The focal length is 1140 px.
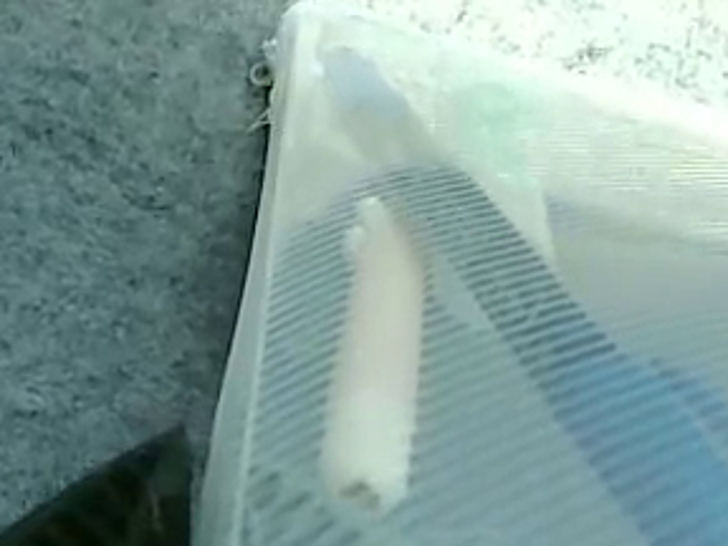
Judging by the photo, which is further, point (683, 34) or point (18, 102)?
point (683, 34)

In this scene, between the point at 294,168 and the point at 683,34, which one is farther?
the point at 683,34

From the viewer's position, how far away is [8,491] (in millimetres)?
233

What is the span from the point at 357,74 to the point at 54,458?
0.10 m

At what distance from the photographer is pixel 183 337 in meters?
0.24

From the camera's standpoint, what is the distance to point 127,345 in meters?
0.24

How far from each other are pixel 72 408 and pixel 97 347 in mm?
14

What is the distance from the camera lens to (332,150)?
0.23 meters

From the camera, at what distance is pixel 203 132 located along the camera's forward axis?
24.2 cm

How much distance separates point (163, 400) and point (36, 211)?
4.9 cm

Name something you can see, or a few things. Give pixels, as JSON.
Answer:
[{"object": "white stick", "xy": [375, 362]}]

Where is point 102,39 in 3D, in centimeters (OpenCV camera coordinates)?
(-5.5, -4.9, 23.6)

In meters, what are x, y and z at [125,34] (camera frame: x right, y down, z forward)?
(-0.050, -0.051, 0.238)

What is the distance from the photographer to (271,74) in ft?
0.80

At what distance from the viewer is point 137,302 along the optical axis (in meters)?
0.24

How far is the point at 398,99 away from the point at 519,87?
3.3 cm

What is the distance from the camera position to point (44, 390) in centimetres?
23.4
